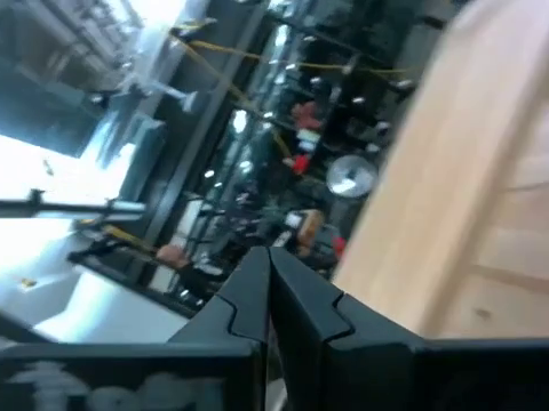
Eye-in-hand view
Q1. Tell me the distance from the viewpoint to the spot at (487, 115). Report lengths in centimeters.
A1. 24.7 centimetres.

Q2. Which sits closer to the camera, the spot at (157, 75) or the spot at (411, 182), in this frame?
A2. The spot at (411, 182).

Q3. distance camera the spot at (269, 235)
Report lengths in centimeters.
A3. 62.6 centimetres.

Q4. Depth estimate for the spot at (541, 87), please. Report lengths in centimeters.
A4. 22.2 centimetres.

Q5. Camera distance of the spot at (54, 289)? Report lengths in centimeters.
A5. 282.7 centimetres.

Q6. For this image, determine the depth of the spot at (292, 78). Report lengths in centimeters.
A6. 407.9 centimetres.

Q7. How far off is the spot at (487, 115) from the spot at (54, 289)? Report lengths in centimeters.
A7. 328.8 centimetres.

